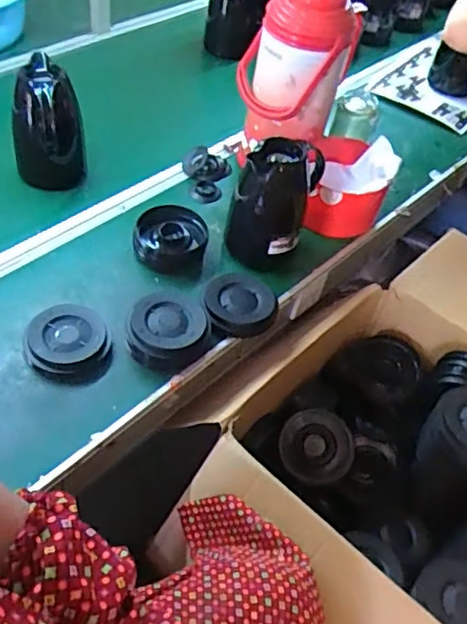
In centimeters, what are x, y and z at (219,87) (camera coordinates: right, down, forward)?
(-3.5, -53.4, 141.7)

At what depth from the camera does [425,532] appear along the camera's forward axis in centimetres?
100.5

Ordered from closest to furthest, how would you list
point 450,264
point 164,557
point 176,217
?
1. point 164,557
2. point 176,217
3. point 450,264

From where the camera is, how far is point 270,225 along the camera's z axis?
101.3 cm

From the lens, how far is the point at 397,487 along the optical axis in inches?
40.62

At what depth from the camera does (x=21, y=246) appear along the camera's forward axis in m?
0.95

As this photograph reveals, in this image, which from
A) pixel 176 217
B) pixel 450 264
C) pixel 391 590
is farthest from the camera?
pixel 450 264

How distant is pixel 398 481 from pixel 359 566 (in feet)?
1.07

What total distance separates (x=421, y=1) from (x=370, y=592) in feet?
5.08

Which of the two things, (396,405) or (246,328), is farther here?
(396,405)

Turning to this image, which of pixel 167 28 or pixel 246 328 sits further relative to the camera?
pixel 167 28

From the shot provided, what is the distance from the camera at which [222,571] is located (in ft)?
2.13

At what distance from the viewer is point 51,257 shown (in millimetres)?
992

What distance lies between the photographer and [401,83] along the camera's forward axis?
1.51 meters

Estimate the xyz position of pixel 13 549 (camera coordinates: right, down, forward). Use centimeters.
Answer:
(-14.0, 15.1, 36.8)

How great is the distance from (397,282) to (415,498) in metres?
0.37

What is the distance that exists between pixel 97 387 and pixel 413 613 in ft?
1.59

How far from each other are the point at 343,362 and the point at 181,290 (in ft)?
1.12

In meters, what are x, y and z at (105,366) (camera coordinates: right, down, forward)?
(-0.183, 0.078, 0.835)

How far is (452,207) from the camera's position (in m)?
1.60

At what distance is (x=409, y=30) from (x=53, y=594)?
179.9 cm

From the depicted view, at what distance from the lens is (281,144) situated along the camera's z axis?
923 millimetres
